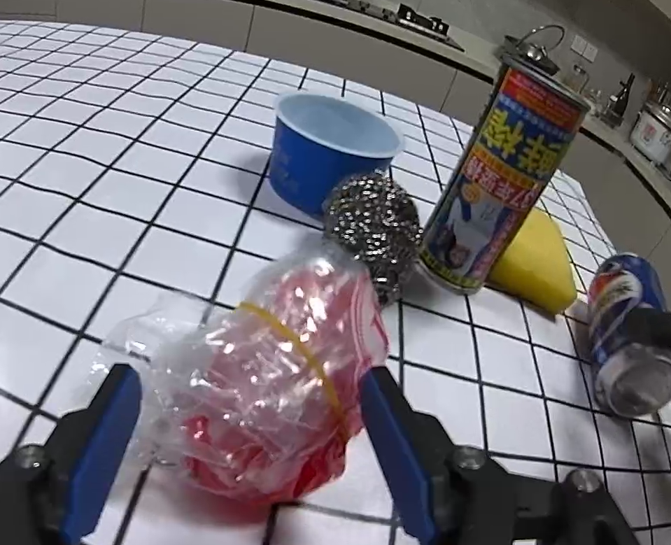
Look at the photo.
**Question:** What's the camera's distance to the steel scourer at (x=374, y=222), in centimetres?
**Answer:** The camera is 20.4 centimetres from the steel scourer at (x=374, y=222).

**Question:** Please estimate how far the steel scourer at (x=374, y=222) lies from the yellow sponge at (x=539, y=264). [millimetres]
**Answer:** Just about 137 millimetres.

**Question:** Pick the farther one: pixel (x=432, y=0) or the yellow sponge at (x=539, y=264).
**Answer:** The more distant is pixel (x=432, y=0).

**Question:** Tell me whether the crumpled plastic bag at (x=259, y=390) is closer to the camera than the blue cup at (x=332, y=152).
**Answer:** yes

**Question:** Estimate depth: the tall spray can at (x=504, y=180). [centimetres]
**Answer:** It's 20.8 centimetres away.

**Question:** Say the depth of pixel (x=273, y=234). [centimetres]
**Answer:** 23.6 centimetres, roughly.

